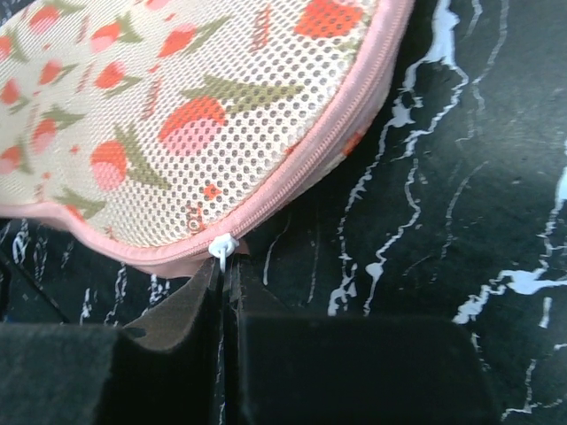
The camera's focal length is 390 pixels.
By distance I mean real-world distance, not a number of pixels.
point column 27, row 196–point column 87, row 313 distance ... 15.0 cm
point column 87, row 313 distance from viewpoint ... 31.0 cm
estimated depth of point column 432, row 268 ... 16.7 cm
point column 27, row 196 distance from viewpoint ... 19.8 cm
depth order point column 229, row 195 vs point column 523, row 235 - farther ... point column 523, row 235
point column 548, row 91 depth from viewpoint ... 14.4 cm
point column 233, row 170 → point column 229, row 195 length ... 0.9 cm
